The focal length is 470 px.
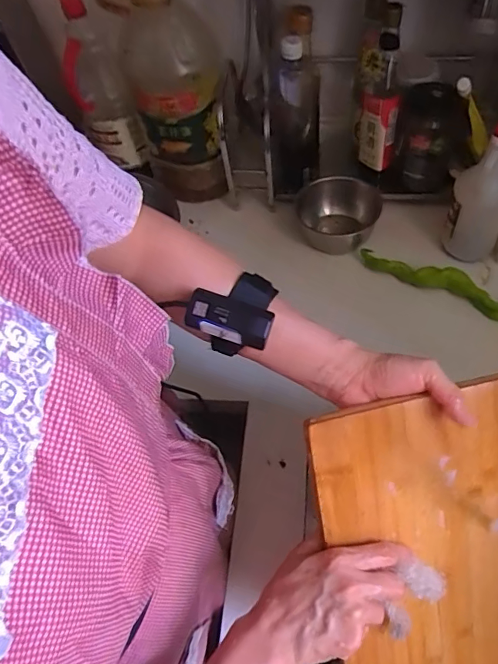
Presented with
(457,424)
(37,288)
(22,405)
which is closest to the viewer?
(22,405)

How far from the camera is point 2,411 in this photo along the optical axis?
21.3cm

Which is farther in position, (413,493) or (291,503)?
(291,503)

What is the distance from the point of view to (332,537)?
1.313ft

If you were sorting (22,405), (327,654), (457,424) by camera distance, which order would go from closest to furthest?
(22,405) < (327,654) < (457,424)

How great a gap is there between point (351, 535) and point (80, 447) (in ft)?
0.880

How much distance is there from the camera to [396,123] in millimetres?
792

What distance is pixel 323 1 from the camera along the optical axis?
2.730 feet

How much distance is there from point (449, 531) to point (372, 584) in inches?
4.21

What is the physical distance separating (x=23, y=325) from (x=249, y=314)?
189 mm

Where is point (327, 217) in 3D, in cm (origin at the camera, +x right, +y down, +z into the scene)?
(14.9, -20.7, 87.4)

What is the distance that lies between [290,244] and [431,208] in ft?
0.896

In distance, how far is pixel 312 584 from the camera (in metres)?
0.370

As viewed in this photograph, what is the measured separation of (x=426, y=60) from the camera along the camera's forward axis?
0.816 meters

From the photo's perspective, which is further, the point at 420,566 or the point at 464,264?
the point at 464,264

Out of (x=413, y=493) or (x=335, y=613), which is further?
(x=413, y=493)

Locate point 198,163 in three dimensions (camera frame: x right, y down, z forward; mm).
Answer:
(-81, -293, 878)

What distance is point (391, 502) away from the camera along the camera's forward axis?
403 mm

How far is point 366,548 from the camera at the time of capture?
0.389m

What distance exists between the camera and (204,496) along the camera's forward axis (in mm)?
466

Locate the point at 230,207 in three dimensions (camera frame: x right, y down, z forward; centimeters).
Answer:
(-2.9, -23.5, 94.1)

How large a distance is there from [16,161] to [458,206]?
2.209 feet

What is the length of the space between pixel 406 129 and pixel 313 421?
0.603 metres
